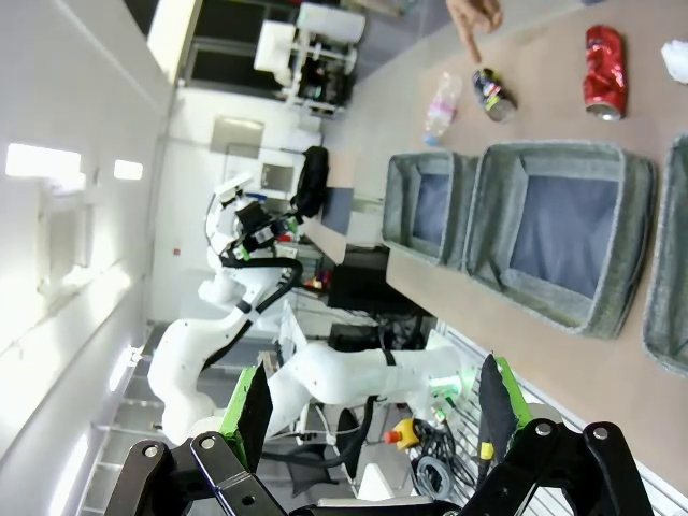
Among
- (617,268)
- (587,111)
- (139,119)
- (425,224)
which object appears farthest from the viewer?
(139,119)

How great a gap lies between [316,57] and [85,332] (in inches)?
162.91

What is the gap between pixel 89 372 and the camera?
3043 millimetres

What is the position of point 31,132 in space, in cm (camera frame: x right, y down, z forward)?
(-186.8, -81.1, 174.7)

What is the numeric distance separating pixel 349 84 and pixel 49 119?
3807mm

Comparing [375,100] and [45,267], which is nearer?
[45,267]

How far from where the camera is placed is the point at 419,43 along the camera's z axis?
306.7cm

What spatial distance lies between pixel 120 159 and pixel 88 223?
1156mm

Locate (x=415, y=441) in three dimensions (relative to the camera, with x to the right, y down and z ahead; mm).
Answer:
(211, 499, 1048)

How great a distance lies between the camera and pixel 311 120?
5976mm

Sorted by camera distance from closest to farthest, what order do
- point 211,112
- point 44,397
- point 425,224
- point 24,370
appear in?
1. point 425,224
2. point 24,370
3. point 44,397
4. point 211,112

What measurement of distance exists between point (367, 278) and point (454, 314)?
1227 millimetres

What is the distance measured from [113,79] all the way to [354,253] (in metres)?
2.874

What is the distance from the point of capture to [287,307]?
9.081ft

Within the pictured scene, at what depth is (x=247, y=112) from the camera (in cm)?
570.5

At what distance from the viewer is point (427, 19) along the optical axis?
2958 millimetres

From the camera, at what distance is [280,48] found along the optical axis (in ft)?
15.014

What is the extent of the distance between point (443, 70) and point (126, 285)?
4.517m

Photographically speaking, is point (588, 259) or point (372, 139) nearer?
point (588, 259)

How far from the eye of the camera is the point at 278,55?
4.643m

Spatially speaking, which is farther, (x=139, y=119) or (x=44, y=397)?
(x=139, y=119)

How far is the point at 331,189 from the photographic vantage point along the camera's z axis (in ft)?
7.424

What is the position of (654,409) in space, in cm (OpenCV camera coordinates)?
(35.4, 16.0, 32.4)
